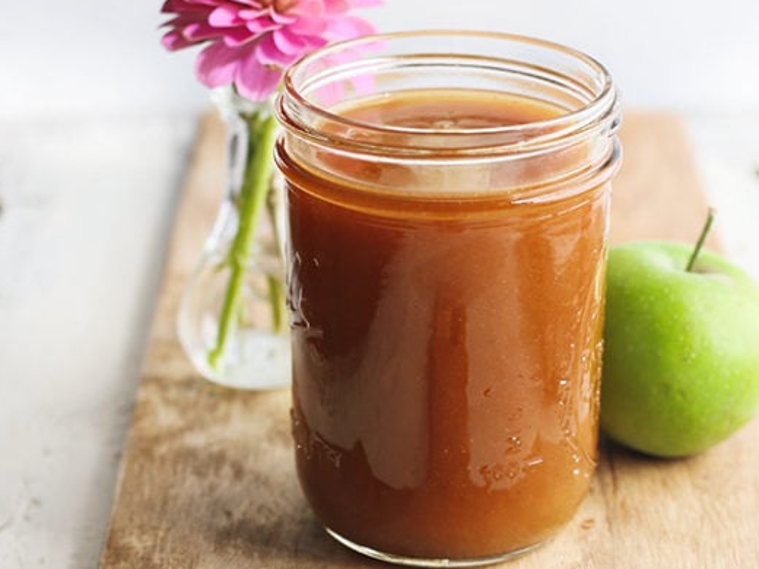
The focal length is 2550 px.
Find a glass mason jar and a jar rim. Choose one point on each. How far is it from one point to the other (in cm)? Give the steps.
Glass mason jar: at (447, 288), depth ~ 60.7 cm
Jar rim: at (437, 56), depth ~ 66.3 cm
Difference in the image plane ~ 6.1 cm
Depth difference = 66.3 - 60.7 = 5.6 cm
Straight-line distance = sqrt(difference in the image plane**2 + depth difference**2) = sqrt(6.1**2 + 5.6**2) = 8.3 cm
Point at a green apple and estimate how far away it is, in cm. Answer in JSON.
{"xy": [680, 347], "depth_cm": 66.8}
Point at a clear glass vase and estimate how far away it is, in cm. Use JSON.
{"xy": [241, 261], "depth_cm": 72.9}
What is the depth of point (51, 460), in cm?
70.4
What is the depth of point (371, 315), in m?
0.61
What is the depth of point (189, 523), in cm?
66.1
